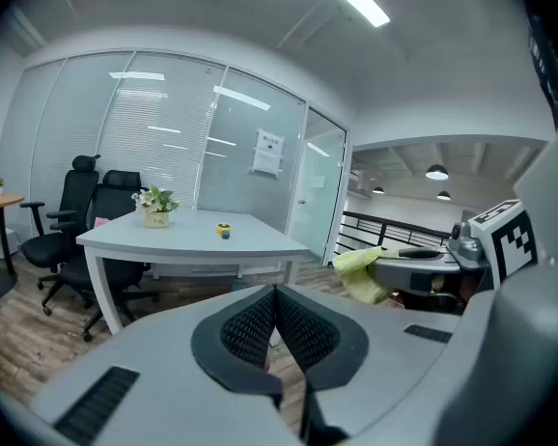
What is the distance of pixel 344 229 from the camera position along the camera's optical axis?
9.101 ft

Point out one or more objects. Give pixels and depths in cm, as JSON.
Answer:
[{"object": "small yellow fan", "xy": [222, 229], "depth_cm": 72.8}]

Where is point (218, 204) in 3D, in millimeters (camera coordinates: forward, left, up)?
(1470, 641, 198)

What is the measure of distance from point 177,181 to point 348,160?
2563mm

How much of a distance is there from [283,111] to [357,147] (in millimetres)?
1617

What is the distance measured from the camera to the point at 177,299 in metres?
1.069

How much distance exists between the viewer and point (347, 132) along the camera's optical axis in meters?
2.214

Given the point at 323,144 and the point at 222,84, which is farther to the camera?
the point at 323,144

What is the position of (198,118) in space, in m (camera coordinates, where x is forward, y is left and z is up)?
(1.149, 0.809, 1.055)

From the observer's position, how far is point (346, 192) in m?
2.418

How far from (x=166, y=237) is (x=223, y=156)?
1150mm

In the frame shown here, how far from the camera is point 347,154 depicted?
2.279 meters

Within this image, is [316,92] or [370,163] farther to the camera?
[370,163]

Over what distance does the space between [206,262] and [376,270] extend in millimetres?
564

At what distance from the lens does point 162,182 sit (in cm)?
113.8

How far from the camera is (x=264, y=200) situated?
5.647ft

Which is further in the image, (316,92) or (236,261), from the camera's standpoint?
(316,92)

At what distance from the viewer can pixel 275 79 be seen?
140.0 cm
